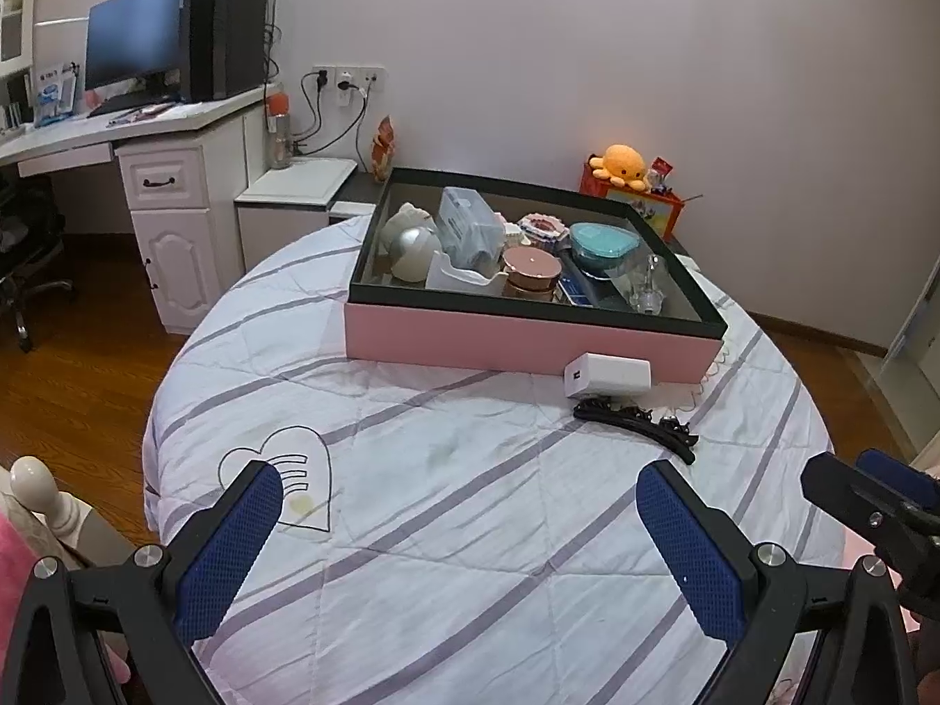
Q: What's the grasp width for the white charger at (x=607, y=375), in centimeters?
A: 2.7cm
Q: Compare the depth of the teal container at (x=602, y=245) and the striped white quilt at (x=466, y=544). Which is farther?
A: the teal container
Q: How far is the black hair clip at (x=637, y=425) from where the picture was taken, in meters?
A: 0.268m
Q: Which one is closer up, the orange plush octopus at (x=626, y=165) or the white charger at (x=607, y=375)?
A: the white charger
